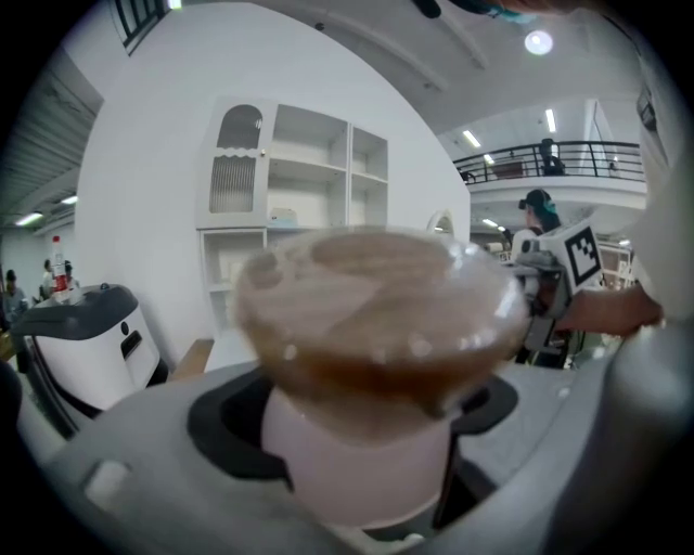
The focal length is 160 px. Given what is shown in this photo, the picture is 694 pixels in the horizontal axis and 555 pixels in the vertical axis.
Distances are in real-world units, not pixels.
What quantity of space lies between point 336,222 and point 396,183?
0.773m

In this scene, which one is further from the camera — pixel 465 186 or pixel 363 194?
pixel 465 186

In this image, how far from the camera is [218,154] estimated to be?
490mm

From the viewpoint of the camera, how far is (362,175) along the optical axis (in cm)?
86.9

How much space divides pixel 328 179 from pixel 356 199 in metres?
0.262

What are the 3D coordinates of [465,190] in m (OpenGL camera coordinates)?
(1.786, 1.338, -2.084)

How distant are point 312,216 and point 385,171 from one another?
56.8 cm

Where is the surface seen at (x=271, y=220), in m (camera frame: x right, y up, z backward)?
(-0.412, 0.285, -0.774)

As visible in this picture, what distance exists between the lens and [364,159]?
1.076 meters

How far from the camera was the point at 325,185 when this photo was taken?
39.68 inches

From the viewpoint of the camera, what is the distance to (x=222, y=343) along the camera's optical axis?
24.25 inches

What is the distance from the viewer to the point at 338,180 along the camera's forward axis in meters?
0.884

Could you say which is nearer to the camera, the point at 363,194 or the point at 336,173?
the point at 336,173

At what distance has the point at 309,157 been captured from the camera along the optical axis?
903 mm

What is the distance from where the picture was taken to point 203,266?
1.864 feet

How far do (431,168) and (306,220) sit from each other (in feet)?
5.125

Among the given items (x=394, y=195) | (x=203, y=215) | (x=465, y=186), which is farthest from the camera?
(x=465, y=186)
